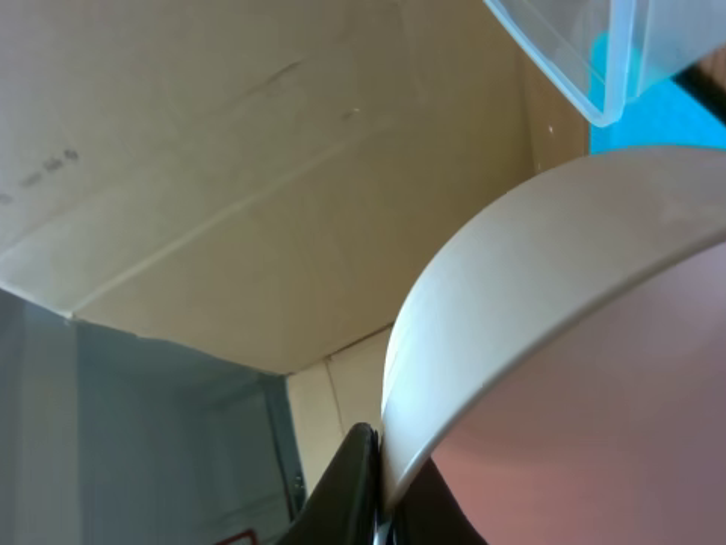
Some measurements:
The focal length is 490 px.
Give the depth of the point at (623,430) relative to the camera.
(A) 3.6 inches
(B) 5.2 inches
Answer: (B) 5.2 inches
Please compute the straight-line distance between the point at (578,498) and the point at (669,221).
(A) 6.8 inches
(B) 3.9 inches
(C) 2.2 inches
Answer: (B) 3.9 inches
depth from camera for the point at (139,489)
(A) 94.3 inches
(B) 164.7 inches
Answer: (A) 94.3 inches
please estimate depth for the point at (669,221)
(A) 1.3 inches
(B) 2.4 inches
Answer: (B) 2.4 inches
what is distance of the point at (578,498) to the camera
(A) 8.4 inches
(B) 22.7 inches
(C) 5.1 inches
(D) 13.8 inches
Answer: (C) 5.1 inches
Say which is nearer to the lens: the point at (711,317) or the point at (152,494).
(A) the point at (152,494)
(B) the point at (711,317)
Answer: (B) the point at (711,317)
Estimate depth: the point at (204,71).
(A) 14.2 inches
(B) 20.4 inches
Answer: (B) 20.4 inches
